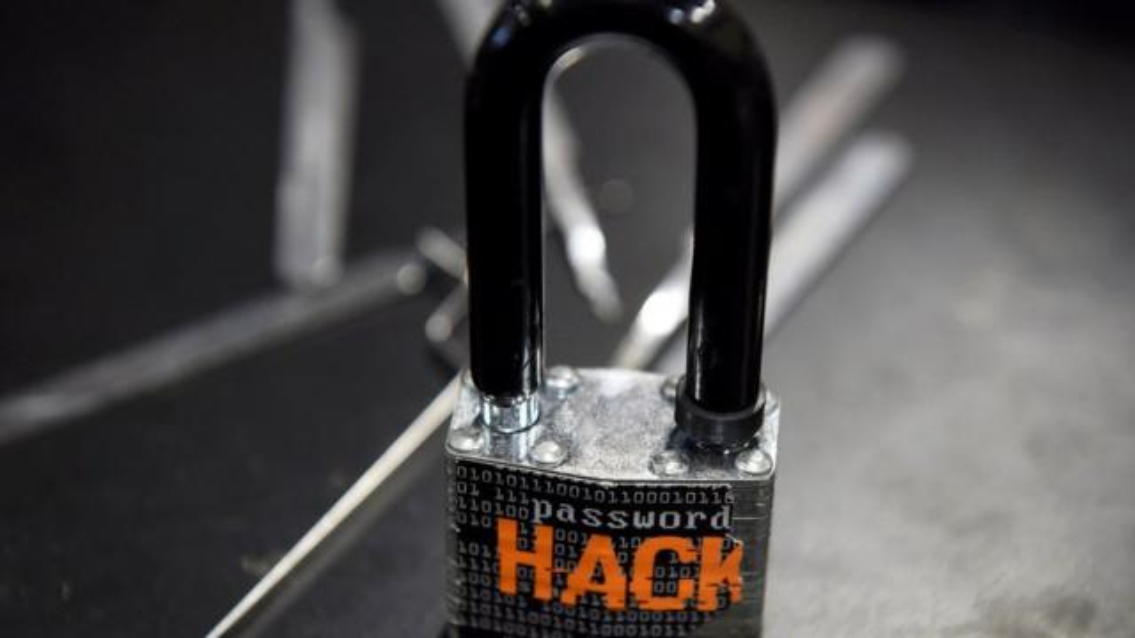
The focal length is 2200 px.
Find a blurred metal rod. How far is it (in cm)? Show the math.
Position in the image: (795, 167)
Edge pixels: (618, 365), (887, 43)
Apparent size = √((887 − 618)² + (365 − 43)²) = 420 px
Real size ≈ 6.5 cm
Depth = focal length × real size / apparent size = 2200 × 6.5 / 420 = 34.0 cm
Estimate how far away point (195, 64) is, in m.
0.36
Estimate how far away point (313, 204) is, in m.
0.32
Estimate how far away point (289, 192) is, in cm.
32.5
